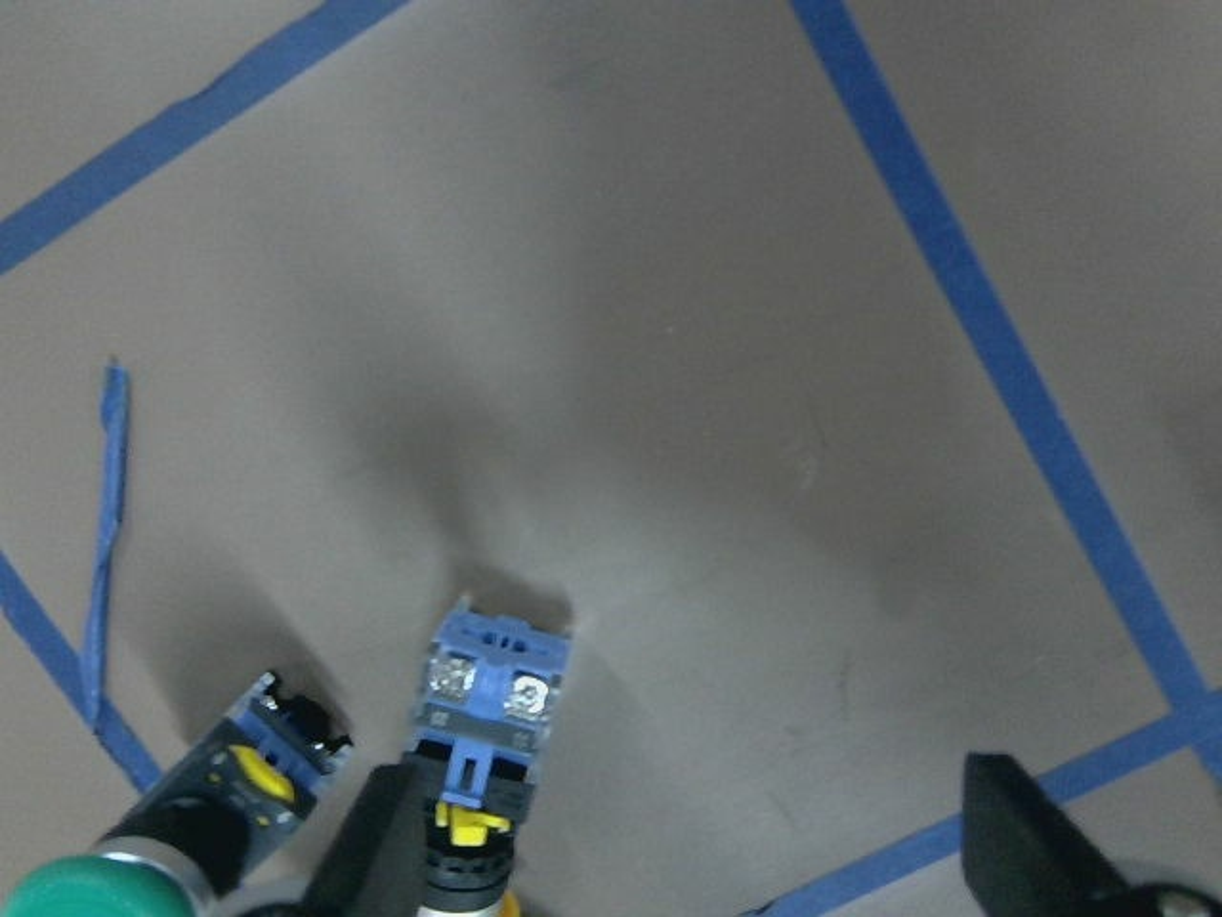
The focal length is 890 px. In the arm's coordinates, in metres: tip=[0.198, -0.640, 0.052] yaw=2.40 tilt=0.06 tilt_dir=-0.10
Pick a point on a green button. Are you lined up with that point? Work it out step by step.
Green button: pixel (79, 887)
Spot straight below the gripper: (679, 659)
Error right in the picture ~ -0.105 m
Error up in the picture ~ -0.012 m
Picture right, in the arm's axes = (cos(yaw), sin(yaw)) = (cos(2.40), sin(2.40)) = (-0.737, 0.675)
Picture up, in the arm's axes = (-sin(yaw), cos(yaw)) = (-0.675, -0.737)
Move = error right * picture right + error up * picture up = -0.105 * (-0.737, 0.675) + (-0.012) * (-0.675, -0.737) = (0.085, -0.062) m
Target = tip + move = (0.198, -0.640) + (0.085, -0.062) = (0.283, -0.702) m
Distance to move = sqrt(0.085**2 + (-0.062)**2) = 0.105 m
Lined up (within 0.02 m)? 0.105 >= 0.02, so no
